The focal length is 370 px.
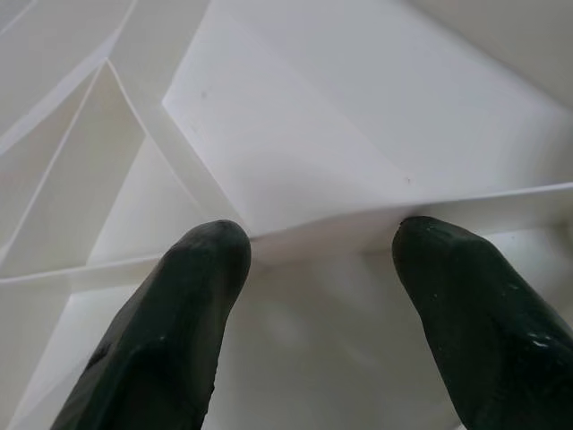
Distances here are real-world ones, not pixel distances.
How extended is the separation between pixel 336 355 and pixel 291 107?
102 millimetres

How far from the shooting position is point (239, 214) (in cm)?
14.5

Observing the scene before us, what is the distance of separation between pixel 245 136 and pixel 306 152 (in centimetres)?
3.3

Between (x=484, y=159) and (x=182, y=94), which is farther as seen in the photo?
(x=182, y=94)

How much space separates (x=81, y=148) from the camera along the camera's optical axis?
17.7 centimetres

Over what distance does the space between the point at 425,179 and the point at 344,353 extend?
6.1cm

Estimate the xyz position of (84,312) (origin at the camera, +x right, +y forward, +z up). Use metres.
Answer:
(-0.095, 0.167, -0.045)

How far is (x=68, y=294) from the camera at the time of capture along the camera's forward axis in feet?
0.566

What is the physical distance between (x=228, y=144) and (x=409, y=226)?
9.7 centimetres

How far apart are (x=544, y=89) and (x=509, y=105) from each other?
0.036 ft

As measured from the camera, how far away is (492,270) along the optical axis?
66 mm

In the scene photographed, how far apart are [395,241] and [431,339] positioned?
0.091 ft

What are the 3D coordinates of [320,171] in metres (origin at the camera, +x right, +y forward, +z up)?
(0.011, 0.138, 0.016)

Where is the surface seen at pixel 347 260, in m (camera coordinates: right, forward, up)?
(0.019, 0.121, -0.015)

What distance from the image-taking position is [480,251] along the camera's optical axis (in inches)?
2.78

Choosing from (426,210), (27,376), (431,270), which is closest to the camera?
(431,270)

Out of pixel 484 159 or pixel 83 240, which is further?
pixel 83 240

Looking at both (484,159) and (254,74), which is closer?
(484,159)

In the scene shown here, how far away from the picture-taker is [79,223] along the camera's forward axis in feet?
0.583

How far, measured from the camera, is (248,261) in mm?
103

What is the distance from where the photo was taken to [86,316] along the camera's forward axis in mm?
165

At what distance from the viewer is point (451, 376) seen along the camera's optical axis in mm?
74

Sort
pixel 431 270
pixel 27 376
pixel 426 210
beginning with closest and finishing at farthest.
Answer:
pixel 431 270 < pixel 426 210 < pixel 27 376
